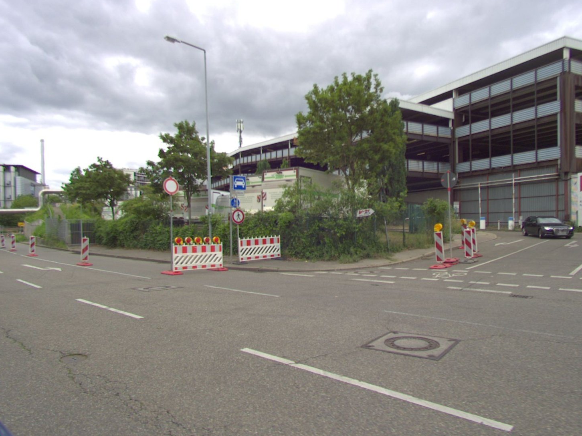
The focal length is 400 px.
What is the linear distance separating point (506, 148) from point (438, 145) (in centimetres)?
939

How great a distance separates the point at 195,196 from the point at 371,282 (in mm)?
21064

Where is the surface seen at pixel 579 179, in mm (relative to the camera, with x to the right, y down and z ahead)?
(24354, -3173, 32924)

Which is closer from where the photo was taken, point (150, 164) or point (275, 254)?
point (275, 254)

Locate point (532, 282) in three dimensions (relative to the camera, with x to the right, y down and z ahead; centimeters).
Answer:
(617, 158, 996)

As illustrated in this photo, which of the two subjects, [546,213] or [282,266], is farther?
[546,213]

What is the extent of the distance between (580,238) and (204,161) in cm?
2345

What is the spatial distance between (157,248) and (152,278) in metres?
15.5

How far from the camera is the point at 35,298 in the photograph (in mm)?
8893

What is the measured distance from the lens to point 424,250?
1834cm

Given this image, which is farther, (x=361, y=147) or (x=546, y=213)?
(x=546, y=213)

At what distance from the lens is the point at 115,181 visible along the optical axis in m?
35.9

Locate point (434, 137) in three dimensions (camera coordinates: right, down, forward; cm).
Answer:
(1625, -885, 4482)

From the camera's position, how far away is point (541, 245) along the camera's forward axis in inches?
795

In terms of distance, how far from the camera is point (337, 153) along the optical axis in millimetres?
19158

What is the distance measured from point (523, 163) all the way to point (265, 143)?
45315 millimetres

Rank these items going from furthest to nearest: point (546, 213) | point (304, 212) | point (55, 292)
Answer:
1. point (546, 213)
2. point (304, 212)
3. point (55, 292)

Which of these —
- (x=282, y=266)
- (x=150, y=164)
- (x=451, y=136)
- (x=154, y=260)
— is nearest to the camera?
(x=282, y=266)

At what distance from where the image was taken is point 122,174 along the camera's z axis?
3679 centimetres

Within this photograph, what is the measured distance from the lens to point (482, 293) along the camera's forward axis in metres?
8.66

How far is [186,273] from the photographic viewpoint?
13.9m

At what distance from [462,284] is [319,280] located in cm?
381

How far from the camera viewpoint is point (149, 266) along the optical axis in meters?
16.9
